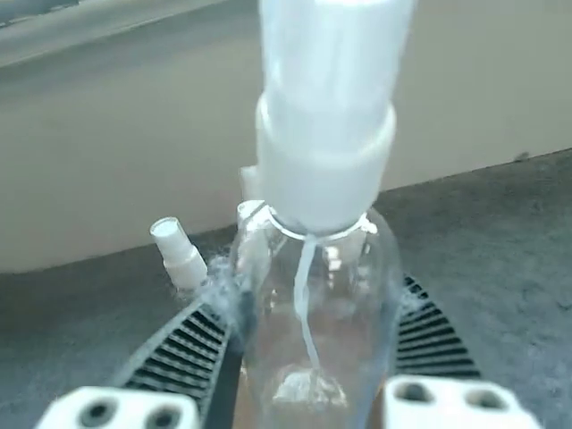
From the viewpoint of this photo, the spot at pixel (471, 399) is 2.9 in away.
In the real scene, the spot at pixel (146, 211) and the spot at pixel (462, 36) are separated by 15.6 in, point to point.
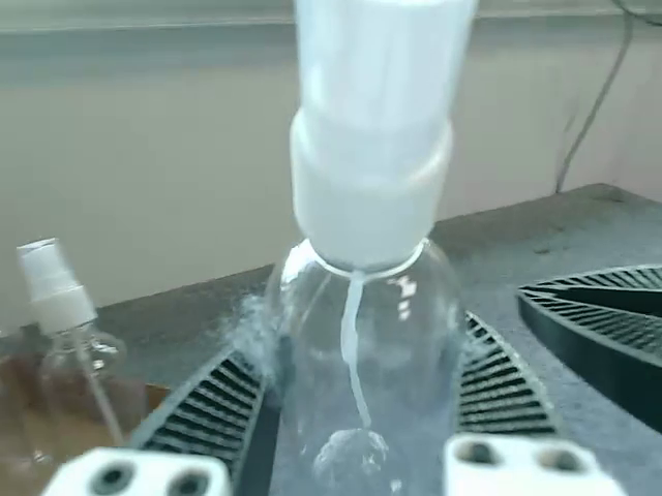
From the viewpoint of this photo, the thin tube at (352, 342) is 3.8 in away.
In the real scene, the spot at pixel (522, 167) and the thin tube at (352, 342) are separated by 22.9 in, point to point.
